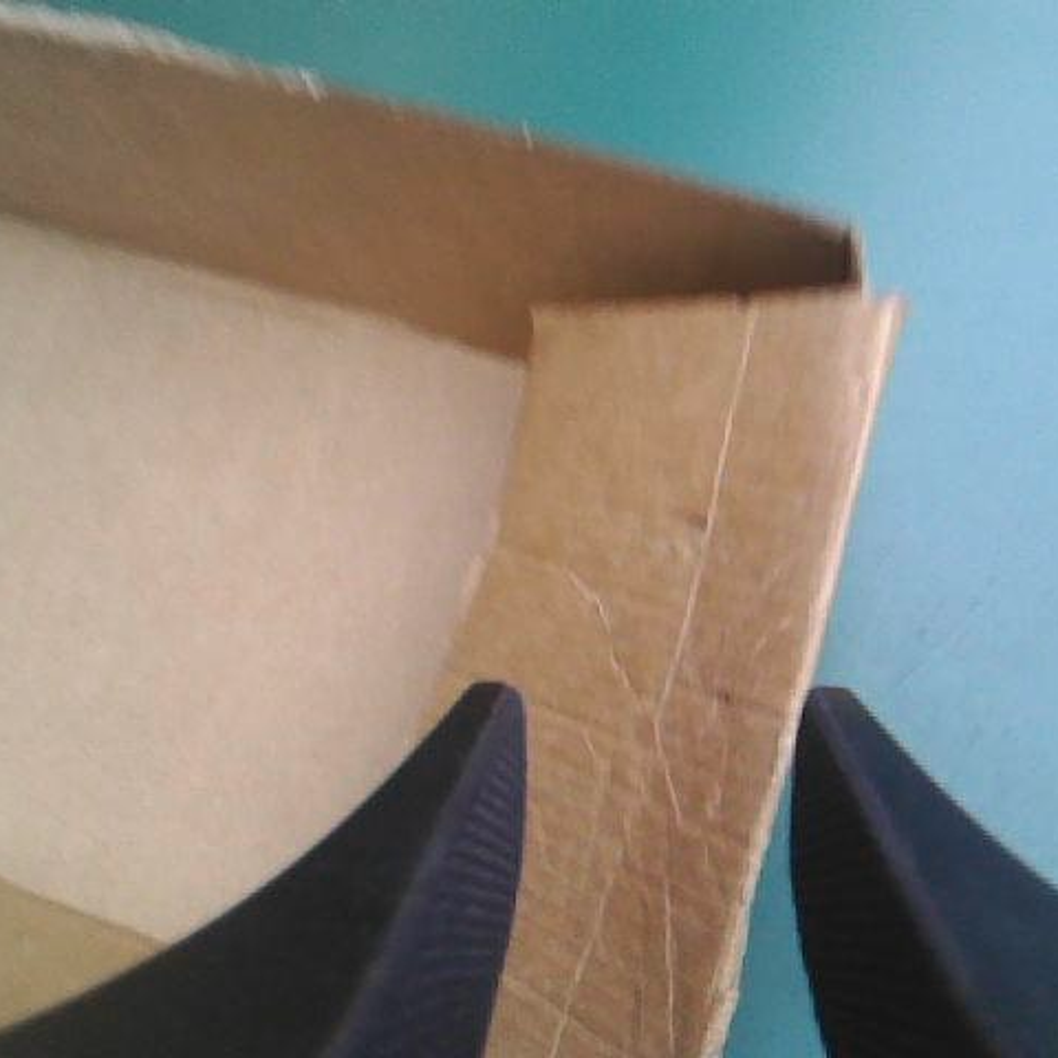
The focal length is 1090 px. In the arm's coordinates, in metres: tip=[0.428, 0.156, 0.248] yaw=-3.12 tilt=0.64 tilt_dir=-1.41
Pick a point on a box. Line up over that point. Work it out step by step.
Box: pixel (355, 408)
Spot straight below the gripper: (707, 772)
Offset right in the picture: about -0.098 m
Offset up in the picture: about 0.096 m
Picture right, in the arm's axes = (cos(yaw), sin(yaw)) = (cos(-3.12), sin(-3.12)) = (-1.000, -0.022)
Picture up, in the arm's axes = (-sin(yaw), cos(yaw)) = (0.022, -1.000)
Move = offset right * picture right + offset up * picture up = -0.098 * (-1.000, -0.022) + 0.096 * (0.022, -1.000) = (0.100, -0.094) m
Goal = tip + move = (0.428, 0.156) + (0.100, -0.094) = (0.528, 0.062) m
Length of the move = sqrt(0.100^2 + (-0.094)^2) = 0.137 m
Lined up before moving (within 0.02 m)? 0.137 >= 0.02, so no
